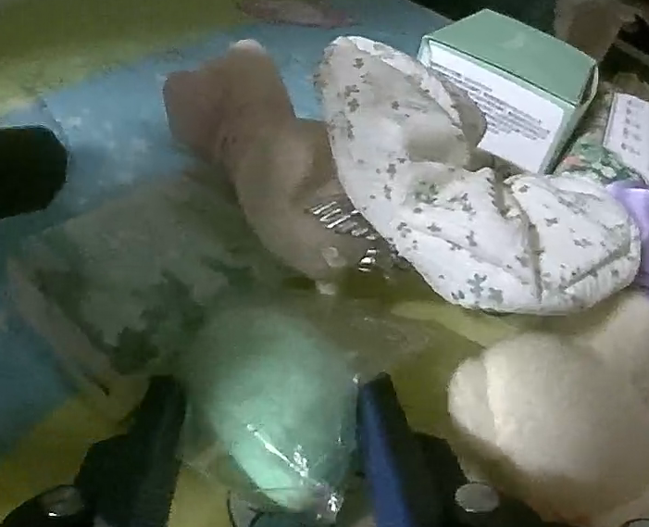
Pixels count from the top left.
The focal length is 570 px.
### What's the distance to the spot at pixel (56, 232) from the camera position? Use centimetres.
14.2

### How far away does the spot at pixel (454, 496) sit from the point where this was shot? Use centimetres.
7.9

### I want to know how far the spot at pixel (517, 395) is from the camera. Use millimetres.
116

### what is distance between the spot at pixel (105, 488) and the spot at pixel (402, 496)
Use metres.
0.045

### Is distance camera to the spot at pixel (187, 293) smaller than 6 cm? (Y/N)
N

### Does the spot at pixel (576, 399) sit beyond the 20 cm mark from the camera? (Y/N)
N

